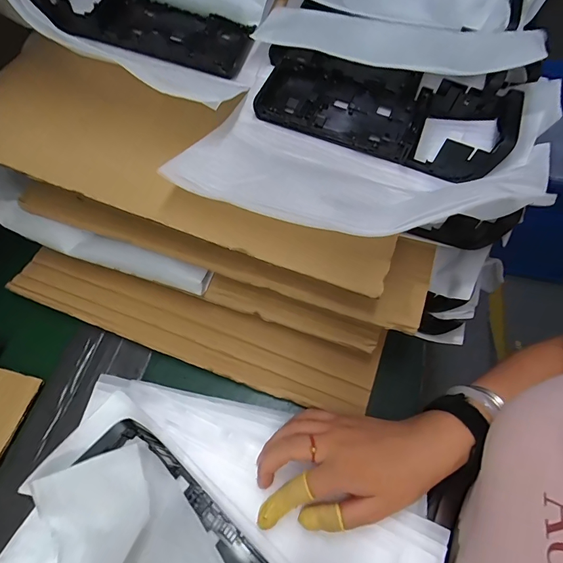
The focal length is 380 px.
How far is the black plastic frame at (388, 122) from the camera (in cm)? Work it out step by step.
Opposite edges: (252, 102), (519, 134)
True size ≈ 23.9 cm
Apparent size = √((519 - 252)² + (134 - 102)²) = 269 px
Distance = focal length · true size / apparent size = 380 · 23.9 / 269 = 33.8 cm
